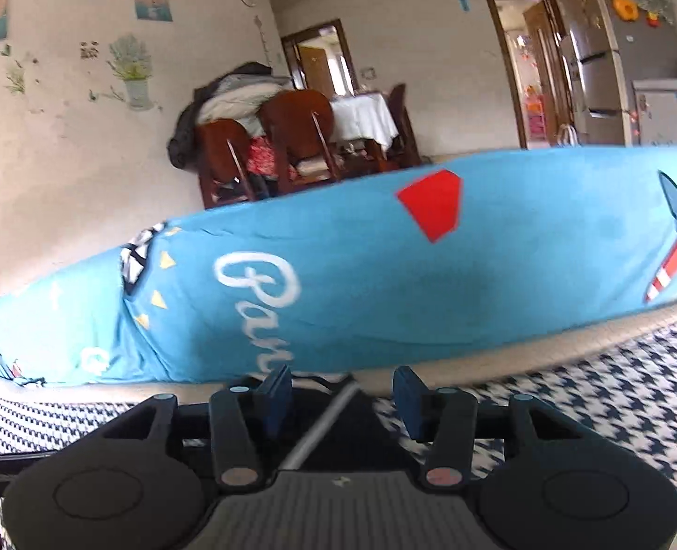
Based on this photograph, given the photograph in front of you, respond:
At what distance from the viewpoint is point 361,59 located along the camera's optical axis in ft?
11.485

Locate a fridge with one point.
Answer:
(604, 57)

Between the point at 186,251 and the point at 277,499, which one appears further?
the point at 186,251

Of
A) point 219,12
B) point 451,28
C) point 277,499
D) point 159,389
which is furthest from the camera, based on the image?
point 451,28

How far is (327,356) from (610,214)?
12.55 inches

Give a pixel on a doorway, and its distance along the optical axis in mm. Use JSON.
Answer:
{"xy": [530, 71], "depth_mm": 3480}

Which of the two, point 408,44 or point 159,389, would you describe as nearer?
point 159,389

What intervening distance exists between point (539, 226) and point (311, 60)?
437.6 cm

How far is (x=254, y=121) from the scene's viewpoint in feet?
5.177

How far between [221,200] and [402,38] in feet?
9.811

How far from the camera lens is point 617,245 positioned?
26.2 centimetres

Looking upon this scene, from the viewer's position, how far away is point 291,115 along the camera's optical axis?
1.475 metres

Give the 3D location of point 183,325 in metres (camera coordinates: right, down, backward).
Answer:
(-0.171, 0.054, -0.354)

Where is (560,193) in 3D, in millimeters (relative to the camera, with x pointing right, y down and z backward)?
(207, -79, -271)

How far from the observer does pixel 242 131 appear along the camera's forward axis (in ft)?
5.187

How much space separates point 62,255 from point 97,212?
260 mm

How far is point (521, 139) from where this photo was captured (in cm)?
338.4

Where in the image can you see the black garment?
[338, 440]

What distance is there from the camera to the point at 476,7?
9.205ft

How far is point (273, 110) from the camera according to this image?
1476 millimetres
